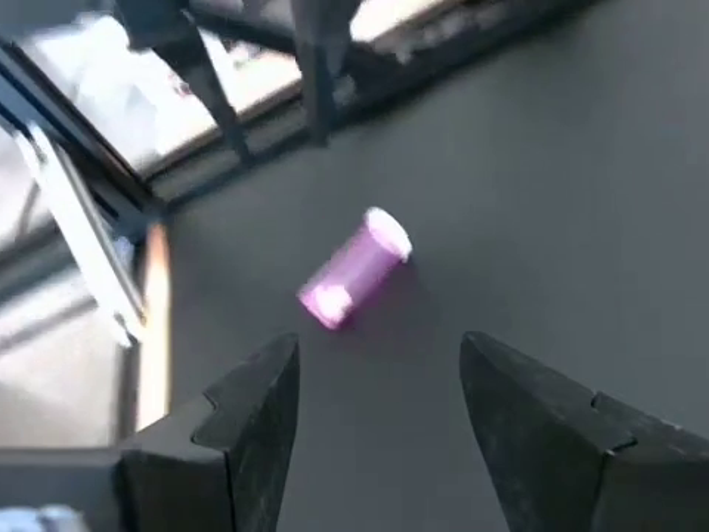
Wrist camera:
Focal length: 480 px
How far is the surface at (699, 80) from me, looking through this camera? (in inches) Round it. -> 10 inches.
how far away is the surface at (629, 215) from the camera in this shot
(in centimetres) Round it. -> 23 centimetres.
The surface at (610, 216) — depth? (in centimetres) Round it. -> 23 centimetres.
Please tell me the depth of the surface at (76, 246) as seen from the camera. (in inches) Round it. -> 12 inches.
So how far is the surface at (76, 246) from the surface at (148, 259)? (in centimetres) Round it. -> 5 centimetres.
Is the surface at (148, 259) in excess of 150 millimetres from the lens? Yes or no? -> Yes.
